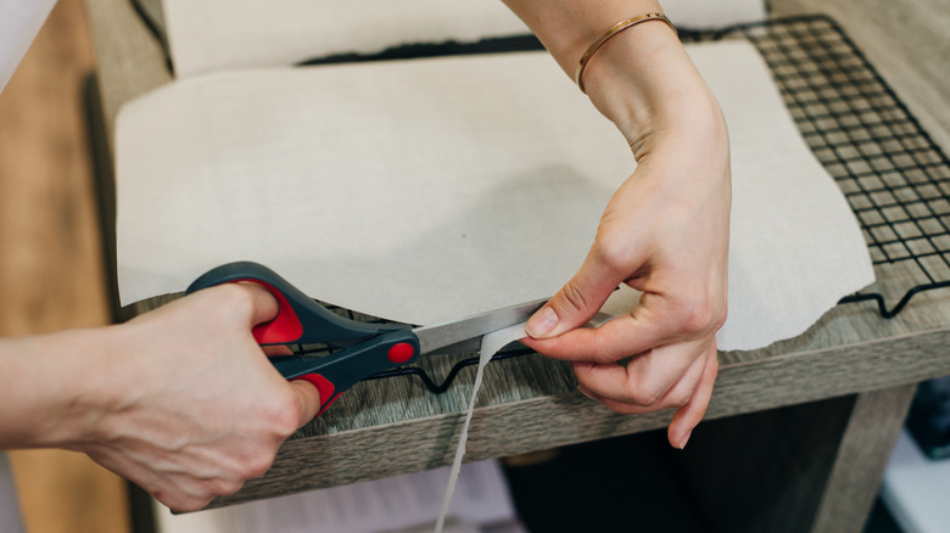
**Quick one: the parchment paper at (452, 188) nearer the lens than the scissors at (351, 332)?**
no

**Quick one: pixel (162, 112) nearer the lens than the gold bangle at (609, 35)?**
no

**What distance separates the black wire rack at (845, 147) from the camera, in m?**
approx. 0.687 meters

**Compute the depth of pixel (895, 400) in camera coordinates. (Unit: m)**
approx. 0.660 meters

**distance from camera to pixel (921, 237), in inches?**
approx. 24.5 inches

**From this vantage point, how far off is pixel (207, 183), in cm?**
approx. 60.8 centimeters

